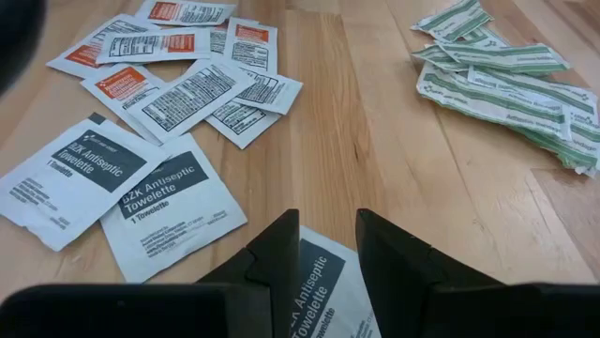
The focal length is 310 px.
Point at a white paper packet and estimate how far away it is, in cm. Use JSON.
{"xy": [250, 43], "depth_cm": 19.6}
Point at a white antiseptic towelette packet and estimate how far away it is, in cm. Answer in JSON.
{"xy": [178, 211], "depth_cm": 12.5}
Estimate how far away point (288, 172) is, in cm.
14.6
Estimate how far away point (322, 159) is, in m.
0.15
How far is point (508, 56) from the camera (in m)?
0.22
